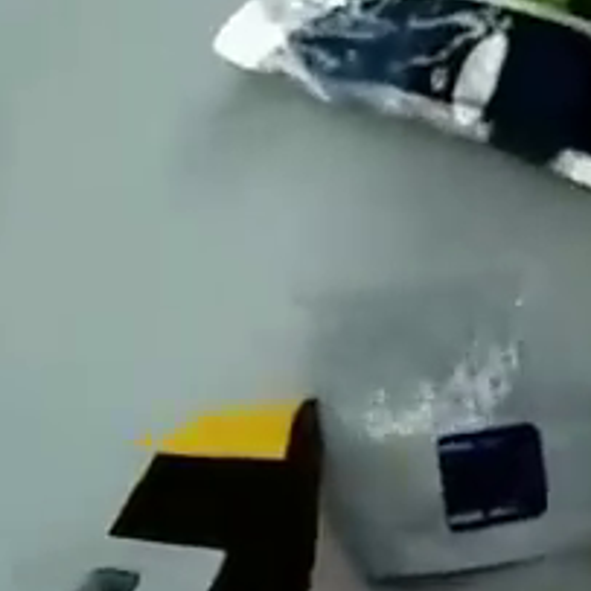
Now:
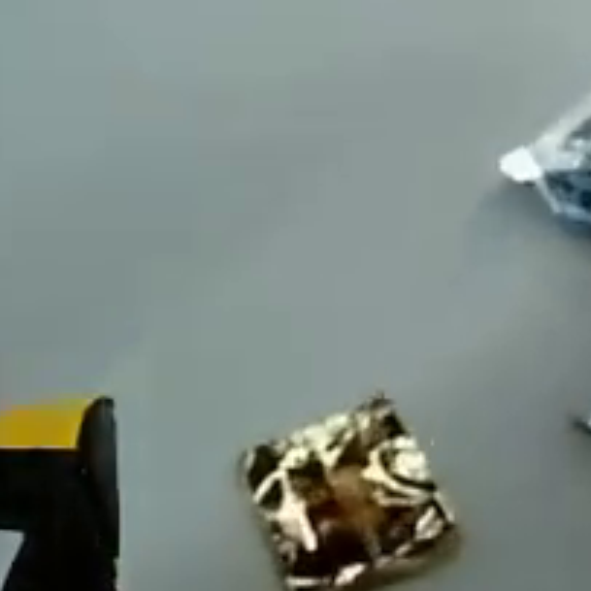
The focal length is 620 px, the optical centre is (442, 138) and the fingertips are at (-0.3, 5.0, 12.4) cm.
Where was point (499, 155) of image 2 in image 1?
[216, 31]
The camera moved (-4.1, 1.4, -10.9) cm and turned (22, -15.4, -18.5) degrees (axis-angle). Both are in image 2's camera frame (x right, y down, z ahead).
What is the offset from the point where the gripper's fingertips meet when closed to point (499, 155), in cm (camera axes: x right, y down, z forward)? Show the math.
Same point in image 1: (216, 31)
Lens distortion: large, but it has little effect on this depth
With the camera's turn undone = (216, 31) rotated by (-22, 15.4, 18.5) degrees = (397, 232)
Parallax in x = 397 - 499 = -102 px
Pixels from centre = 397 - 442 = -45 px
Depth = (focal length * move right - pixels from centre * move ahead) / parallax = (620 * (-4.1) - (-45) * (-10.9)) / (-102) = (-2542 - 490.5) / (-102) = -3032.5 / (-102) = 29.7 cm
Right of the camera = (x - centre x) * depth / focal length = (499 - 442) * 29.7 / 620 = 2.7 cm
Down from the camera = (y - centre y) * depth / focal length = (155 - 138) * 29.7 / 620 = 0.8 cm
From the fingertips = (right, down, depth) - fingertips = (2.7, 0.8, 29.7) - (-0.3, 5.0, 12.4) = (3.0, -4.2, 17.3) cm
Between the fingers? no
